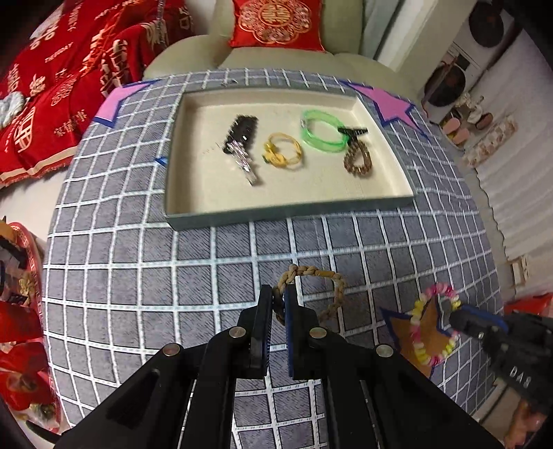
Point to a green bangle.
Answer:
[323,133]

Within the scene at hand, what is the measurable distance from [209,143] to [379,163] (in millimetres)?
245

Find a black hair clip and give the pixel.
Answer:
(241, 137)

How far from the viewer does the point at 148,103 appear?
0.883 feet

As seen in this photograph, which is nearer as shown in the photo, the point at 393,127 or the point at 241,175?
the point at 241,175

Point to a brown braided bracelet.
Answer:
[321,276]

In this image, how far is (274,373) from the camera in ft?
0.553

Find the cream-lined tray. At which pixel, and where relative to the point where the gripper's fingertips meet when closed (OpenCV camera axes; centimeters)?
[286, 210], offset (0.8, -6.0, 7.6)

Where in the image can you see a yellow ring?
(283, 152)

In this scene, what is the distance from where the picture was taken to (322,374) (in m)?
0.062

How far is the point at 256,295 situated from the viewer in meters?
0.193

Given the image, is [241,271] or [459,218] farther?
[459,218]

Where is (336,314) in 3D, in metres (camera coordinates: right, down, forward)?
(0.057, 0.078, 0.197)

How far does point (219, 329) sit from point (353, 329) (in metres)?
0.131

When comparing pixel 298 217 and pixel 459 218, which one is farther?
pixel 459 218

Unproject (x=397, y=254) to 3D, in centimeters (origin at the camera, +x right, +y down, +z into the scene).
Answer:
(14.7, 2.3, 23.5)

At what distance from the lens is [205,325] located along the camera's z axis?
0.176m

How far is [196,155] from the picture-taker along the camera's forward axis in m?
0.235

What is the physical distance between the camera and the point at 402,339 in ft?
0.646

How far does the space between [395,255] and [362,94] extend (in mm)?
368

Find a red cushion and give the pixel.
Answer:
[276,20]

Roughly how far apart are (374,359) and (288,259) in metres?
0.154

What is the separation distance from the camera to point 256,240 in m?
0.212
